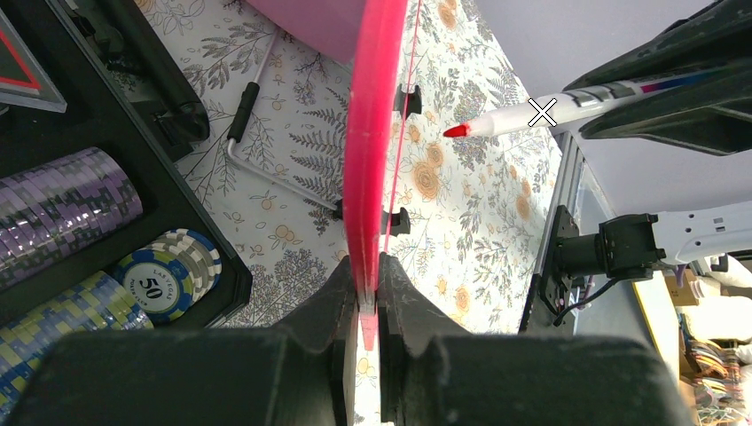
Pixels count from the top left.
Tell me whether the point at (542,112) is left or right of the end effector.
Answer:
right
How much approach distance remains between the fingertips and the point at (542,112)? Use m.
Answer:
about 0.02 metres
